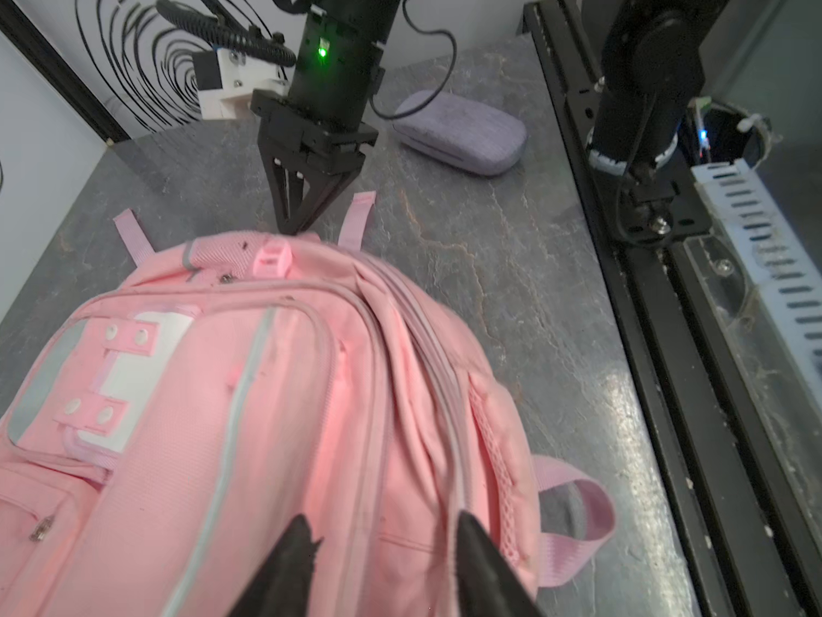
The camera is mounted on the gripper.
Q1. In standard image pixel coordinates, would the check x(the pink buckle at column 274, row 258) > x(the zipper slider at column 45, row 525) pass?
A1. yes

Q2. Would pushing the pink strap at column 569, row 552 away from the pink buckle at column 274, row 258 send it rightward in this image?
A2. yes

Q3. After flipping this image so left swaps with right, is the pink strap at column 569, row 552 on the right or left?
A3. left

